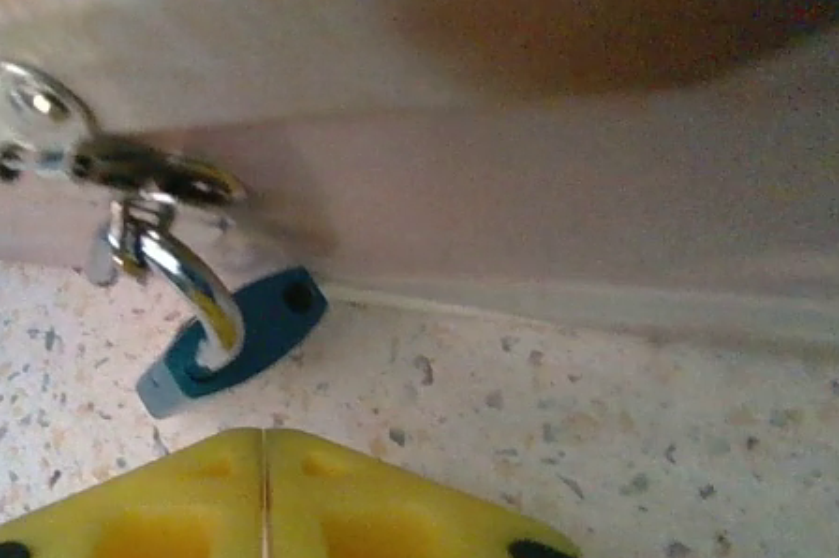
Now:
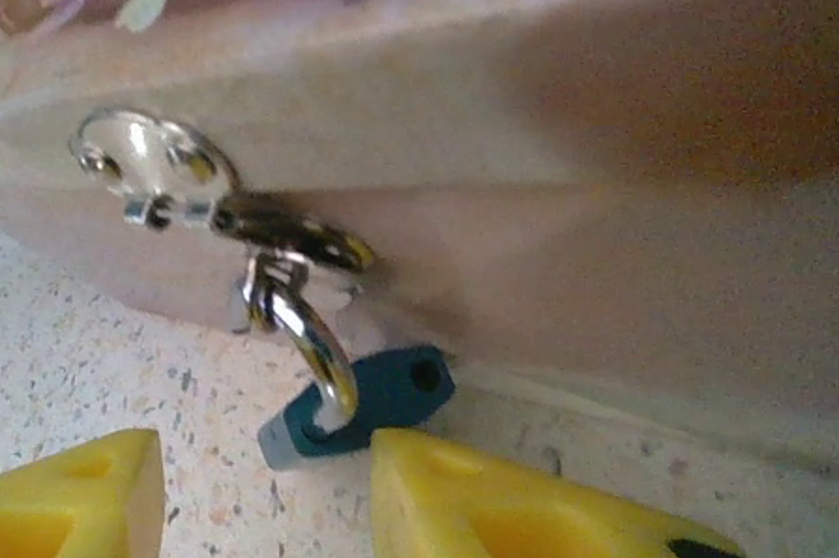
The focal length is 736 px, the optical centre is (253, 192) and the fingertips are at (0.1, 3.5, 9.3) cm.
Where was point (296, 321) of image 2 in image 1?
[171, 260]
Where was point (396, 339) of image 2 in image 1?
[269, 265]
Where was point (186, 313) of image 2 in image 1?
[44, 264]
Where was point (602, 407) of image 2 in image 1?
[466, 307]
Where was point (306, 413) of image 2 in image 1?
[189, 355]
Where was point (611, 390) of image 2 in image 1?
[475, 290]
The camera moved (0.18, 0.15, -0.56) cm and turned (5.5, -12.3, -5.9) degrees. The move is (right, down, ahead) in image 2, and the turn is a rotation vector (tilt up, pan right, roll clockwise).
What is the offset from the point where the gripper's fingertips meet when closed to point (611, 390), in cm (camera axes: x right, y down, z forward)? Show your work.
In image 1: (475, 290)
Lens distortion: small
With the camera's turn undone = (475, 290) rotated by (-5.5, 12.3, 5.9) degrees = (652, 410)
Disparity in x = 652 - 611 = 41 px
Pixels from centre = 652 - 253 = 399 px
Depth = (focal length * move right - pixels from centre * move ahead) / disparity = (736 * 0.18 - 399 * (-0.56)) / 41 = (132.48 - (-223.44)) / 41 = 355.92 / 41 = 8.7 cm
Right of the camera = (x - centre x) * depth / focal length = (611 - 253) * 8.7 / 736 = 4.2 cm
Down from the camera = (y - centre y) * depth / focal length = (390 - 192) * 8.7 / 736 = 2.3 cm
From the fingertips = (right, down, depth) - fingertips = (4.2, 2.3, 8.7) - (0.1, 3.5, 9.3) = (4.1, -1.2, -0.6) cm
Between the fingers? maybe
